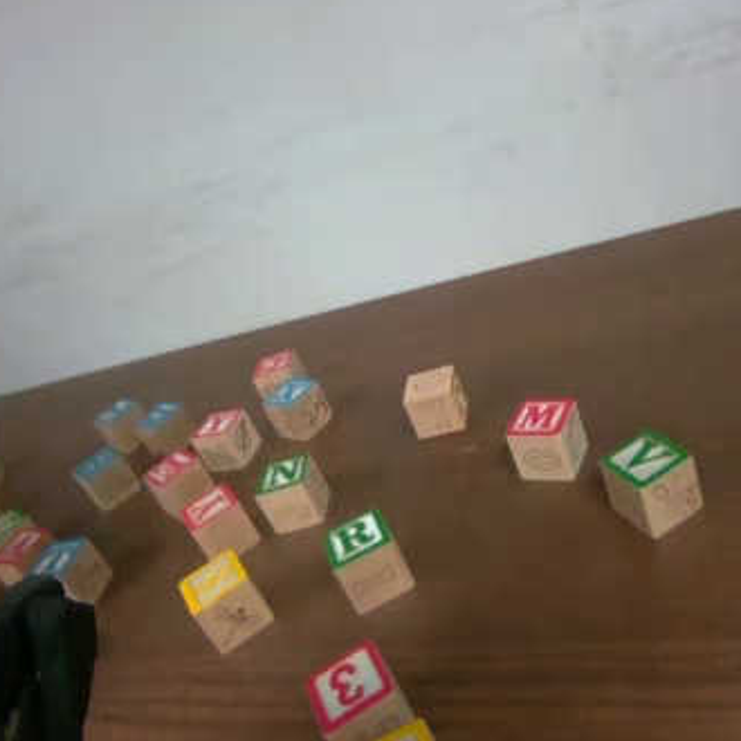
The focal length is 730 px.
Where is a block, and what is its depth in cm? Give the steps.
Position in the image: (652, 483)
Endpoints: (626, 443), (679, 521)
Span in the image = sqrt((679 - 626)**2 + (521 - 443)**2) = 94 px
Actual span ~ 4.0 cm
Distance = focal length * actual span / span in the image = 730 * 4.0 / 94 = 31.1 cm
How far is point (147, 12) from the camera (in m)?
0.573
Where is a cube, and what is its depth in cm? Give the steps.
Position in the image: (362, 551)
Endpoints: (348, 524), (386, 601)
Span in the image = sqrt((386 - 348)**2 + (601 - 524)**2) = 86 px
Actual span ~ 4.0 cm
Distance = focal length * actual span / span in the image = 730 * 4.0 / 86 = 34.0 cm
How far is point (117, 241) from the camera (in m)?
0.689
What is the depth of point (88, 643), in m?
0.095
